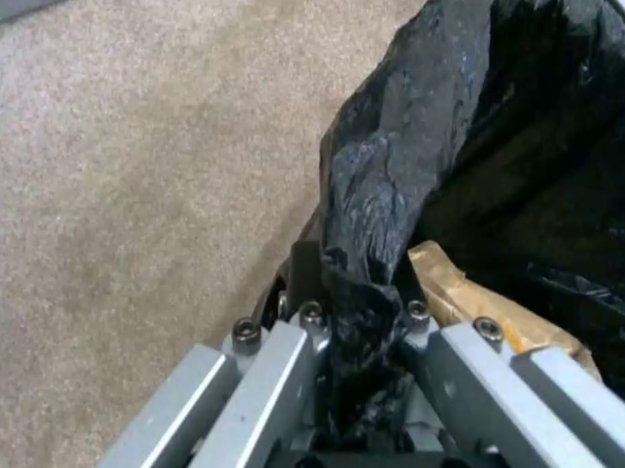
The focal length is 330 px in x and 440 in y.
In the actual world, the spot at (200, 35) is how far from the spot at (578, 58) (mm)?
365 mm

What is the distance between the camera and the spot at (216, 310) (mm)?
315 mm

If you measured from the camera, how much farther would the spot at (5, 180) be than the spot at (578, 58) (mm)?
131 mm

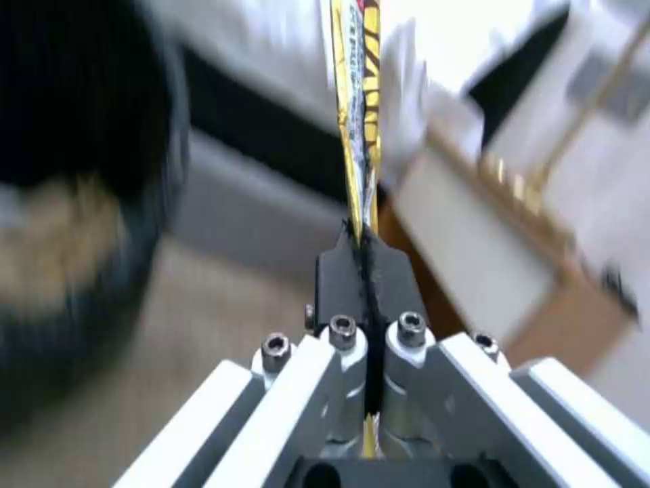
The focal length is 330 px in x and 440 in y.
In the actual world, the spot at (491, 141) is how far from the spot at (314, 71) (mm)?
631 mm

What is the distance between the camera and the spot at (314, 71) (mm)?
621 mm

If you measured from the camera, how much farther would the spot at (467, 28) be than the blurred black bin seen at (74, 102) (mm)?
528 mm

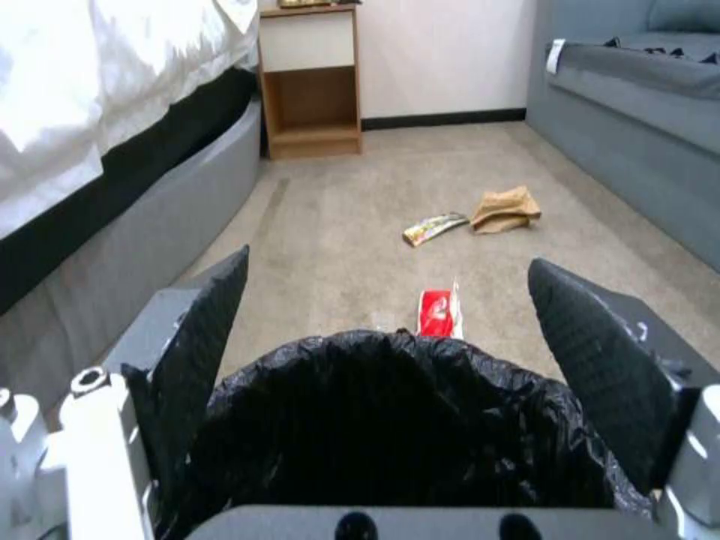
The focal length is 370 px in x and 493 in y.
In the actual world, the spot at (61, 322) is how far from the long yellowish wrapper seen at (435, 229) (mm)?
830 mm

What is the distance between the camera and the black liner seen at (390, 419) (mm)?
269 mm

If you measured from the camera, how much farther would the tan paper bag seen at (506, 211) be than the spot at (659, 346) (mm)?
902 mm

